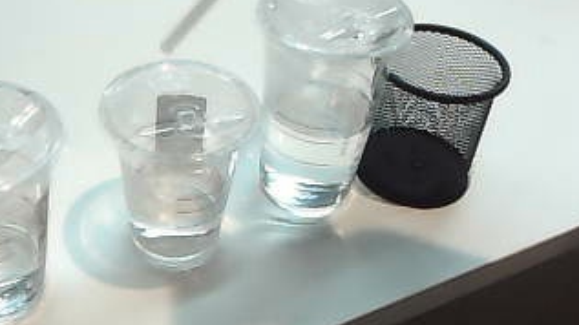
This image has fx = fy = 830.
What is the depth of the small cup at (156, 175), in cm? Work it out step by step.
Actual size ~ 11.9 cm
Endpoints: (135, 241), (194, 62)
Size in the image = sqrt((194 - 135)**2 + (241 - 62)**2) = 188 px
Depth = focal length * actual size / size in the image = 830 * 11.9 / 188 = 52.5 cm
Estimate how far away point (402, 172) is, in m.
0.589
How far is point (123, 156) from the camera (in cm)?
47.6
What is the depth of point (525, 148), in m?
0.646
